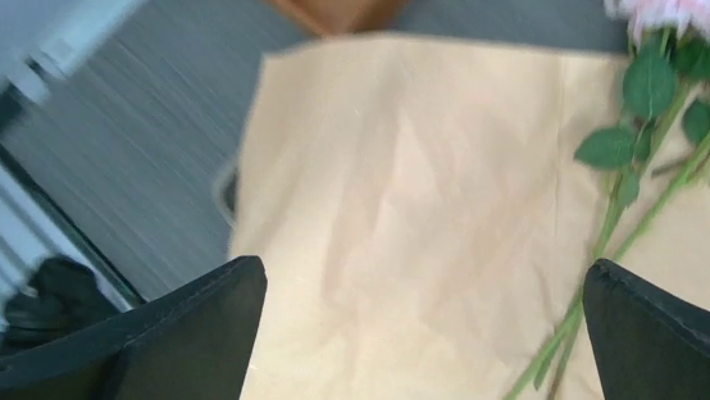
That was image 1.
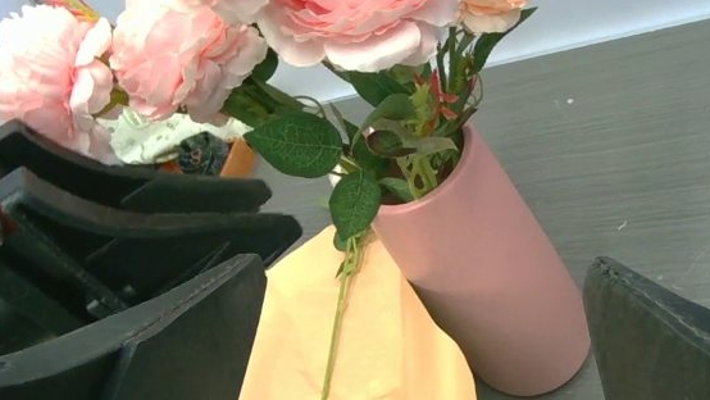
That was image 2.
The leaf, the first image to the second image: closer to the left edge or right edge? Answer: left edge
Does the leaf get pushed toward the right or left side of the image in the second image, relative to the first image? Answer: left
